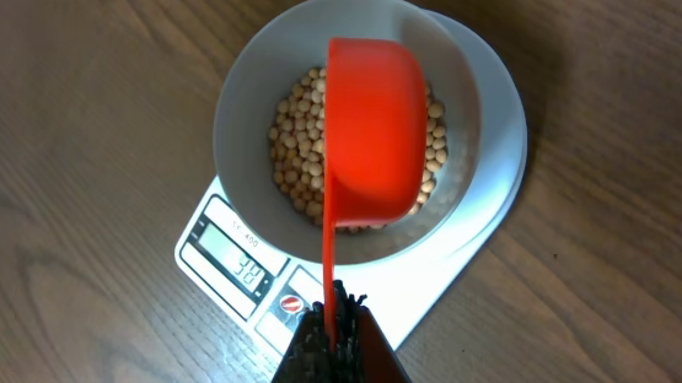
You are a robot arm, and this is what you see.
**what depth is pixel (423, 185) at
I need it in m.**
0.200

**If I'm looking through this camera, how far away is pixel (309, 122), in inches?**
8.3

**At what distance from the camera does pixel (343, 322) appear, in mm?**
83

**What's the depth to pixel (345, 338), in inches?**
3.1

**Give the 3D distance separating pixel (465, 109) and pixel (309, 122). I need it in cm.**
7.9

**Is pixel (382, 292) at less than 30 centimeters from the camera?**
yes

